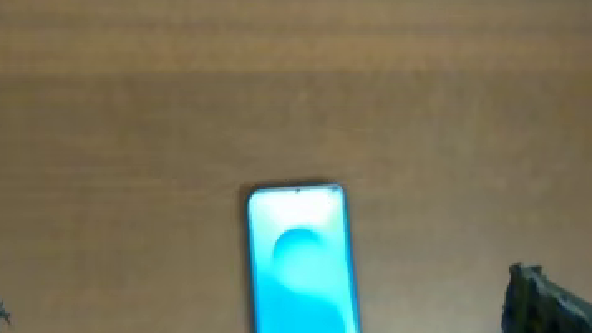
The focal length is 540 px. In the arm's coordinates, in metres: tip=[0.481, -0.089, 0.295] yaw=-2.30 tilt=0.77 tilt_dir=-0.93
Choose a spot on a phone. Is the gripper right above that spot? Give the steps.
Phone: pixel (307, 318)
Spot straight below the gripper: (175, 277)
Error right in the image ≈ 0.095 m
Error up in the image ≈ -0.028 m
Image right, in the arm's axes = (cos(yaw), sin(yaw)) = (cos(-2.30), sin(-2.30)) = (-0.666, -0.746)
Image up, in the arm's axes = (-sin(yaw), cos(yaw)) = (0.746, -0.666)
Move = error right * image right + error up * image up = 0.095 * (-0.666, -0.746) + (-0.028) * (0.746, -0.666) = (-0.084, -0.052) m
Goal = tip + move = (0.481, -0.089) + (-0.084, -0.052) = (0.397, -0.141) m
Distance to move = sqrt((-0.084)^2 + (-0.052)^2) = 0.099 m
Lined up (within 0.02 m)? 0.099 >= 0.02, so no
